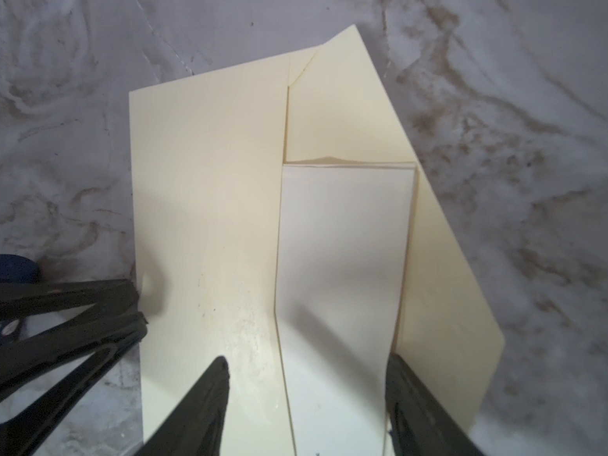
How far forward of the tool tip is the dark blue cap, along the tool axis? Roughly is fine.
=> 65 mm
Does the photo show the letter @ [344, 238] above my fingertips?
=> yes
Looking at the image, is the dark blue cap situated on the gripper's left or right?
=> left
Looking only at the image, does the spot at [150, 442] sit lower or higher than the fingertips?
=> lower
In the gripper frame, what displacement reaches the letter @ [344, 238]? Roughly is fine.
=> 17 mm right / 32 mm up / 32 mm forward
